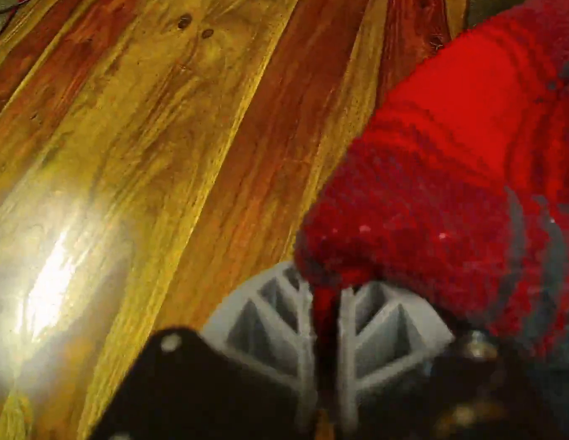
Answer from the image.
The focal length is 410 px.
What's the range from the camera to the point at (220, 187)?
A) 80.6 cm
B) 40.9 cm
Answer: B
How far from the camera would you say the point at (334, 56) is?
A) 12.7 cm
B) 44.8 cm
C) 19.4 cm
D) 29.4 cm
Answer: B
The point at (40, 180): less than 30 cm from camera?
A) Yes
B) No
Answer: B
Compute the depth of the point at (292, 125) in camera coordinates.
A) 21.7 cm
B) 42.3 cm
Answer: B
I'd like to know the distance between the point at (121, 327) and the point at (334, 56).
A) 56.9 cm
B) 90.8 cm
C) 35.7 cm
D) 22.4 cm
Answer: C
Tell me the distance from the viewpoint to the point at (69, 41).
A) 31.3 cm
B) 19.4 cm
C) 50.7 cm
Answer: C
